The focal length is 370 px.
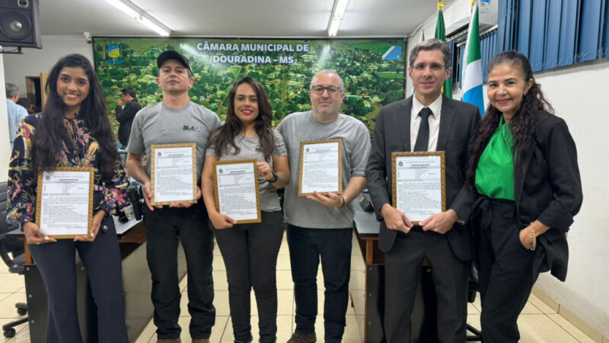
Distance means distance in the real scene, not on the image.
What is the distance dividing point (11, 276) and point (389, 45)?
22.8ft

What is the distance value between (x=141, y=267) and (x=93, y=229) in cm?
90

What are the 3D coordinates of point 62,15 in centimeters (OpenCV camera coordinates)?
(-400, -257, 606)

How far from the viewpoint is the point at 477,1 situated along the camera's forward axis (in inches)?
143

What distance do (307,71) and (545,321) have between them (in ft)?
19.5

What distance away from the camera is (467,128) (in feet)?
5.42

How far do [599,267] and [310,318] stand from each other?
6.41ft

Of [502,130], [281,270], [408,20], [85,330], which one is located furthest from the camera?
[408,20]

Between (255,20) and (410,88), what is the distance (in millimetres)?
3273

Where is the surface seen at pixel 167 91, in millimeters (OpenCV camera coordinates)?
(-769, -452, 2066)

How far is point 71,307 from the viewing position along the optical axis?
172 centimetres

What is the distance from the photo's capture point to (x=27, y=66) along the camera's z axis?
7441 millimetres

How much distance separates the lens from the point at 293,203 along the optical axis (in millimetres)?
2076

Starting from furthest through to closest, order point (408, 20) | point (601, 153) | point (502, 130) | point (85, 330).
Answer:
point (408, 20)
point (601, 153)
point (85, 330)
point (502, 130)

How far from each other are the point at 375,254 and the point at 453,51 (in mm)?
3891

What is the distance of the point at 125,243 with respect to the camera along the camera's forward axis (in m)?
2.57

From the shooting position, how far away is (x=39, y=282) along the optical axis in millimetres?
2029

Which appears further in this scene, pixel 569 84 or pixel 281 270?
pixel 281 270

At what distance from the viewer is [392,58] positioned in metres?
7.45

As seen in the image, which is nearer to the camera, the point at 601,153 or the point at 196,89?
the point at 601,153

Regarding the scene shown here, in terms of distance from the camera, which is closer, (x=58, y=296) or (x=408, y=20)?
(x=58, y=296)

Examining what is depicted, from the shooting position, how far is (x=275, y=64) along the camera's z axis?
741cm

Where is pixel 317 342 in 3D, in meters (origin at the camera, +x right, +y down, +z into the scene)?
(0.08, 1.10, 2.36)
